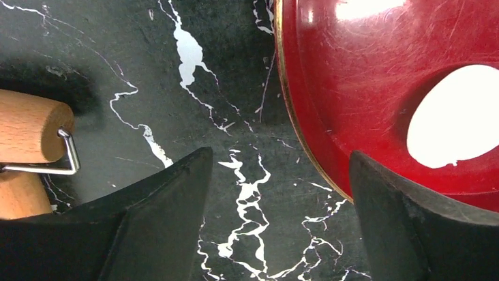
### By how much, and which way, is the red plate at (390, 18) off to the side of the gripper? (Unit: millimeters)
About 48 millimeters right.

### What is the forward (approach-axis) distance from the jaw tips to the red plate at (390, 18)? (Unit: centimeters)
Approx. 3 centimeters.

